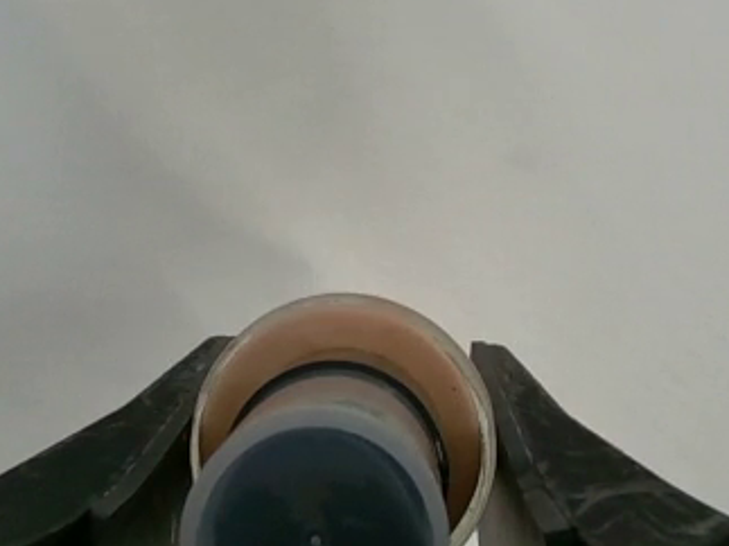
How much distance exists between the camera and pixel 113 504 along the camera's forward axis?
0.080 meters

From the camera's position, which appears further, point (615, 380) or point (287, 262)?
point (615, 380)

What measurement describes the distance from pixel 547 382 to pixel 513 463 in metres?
0.146

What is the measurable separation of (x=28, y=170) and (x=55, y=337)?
39 mm

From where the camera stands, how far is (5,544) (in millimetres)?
34

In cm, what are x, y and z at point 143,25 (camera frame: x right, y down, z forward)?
(-5.1, -5.7, 20.5)

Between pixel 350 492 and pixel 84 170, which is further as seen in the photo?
pixel 84 170

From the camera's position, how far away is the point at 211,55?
21.0 centimetres

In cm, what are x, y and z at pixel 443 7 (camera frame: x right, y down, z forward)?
(2.0, -6.7, 22.2)

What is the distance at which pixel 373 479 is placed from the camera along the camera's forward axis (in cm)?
8.6

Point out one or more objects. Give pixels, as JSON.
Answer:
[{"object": "small tan bottle", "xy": [323, 508]}]

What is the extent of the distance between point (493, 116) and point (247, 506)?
16.6 centimetres

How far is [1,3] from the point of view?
0.197 meters

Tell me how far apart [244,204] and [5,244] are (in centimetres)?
5.5

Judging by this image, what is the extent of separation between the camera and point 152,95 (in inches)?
8.16

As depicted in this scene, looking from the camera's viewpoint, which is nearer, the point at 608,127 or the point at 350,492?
the point at 350,492

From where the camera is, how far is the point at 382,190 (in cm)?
22.3

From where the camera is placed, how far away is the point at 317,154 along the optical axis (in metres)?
0.218
